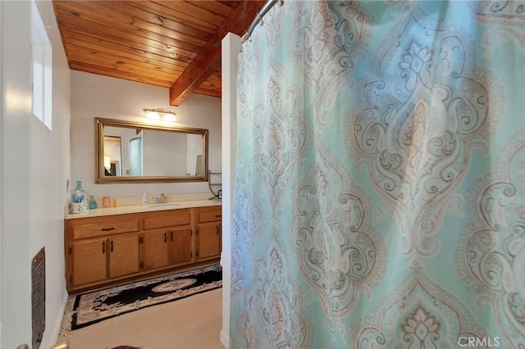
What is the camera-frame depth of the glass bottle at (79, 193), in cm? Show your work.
Edge pixels: (79, 180), (79, 203)
Real size parallel to the image plane ≈ 25.0 cm
Size in pixels = 203 − 180 = 23 px
Focal length ≈ 220 px
Distance from the camera = focal length × real size / size in pixels = 220 × 25.0 / 23 = 239.1 cm
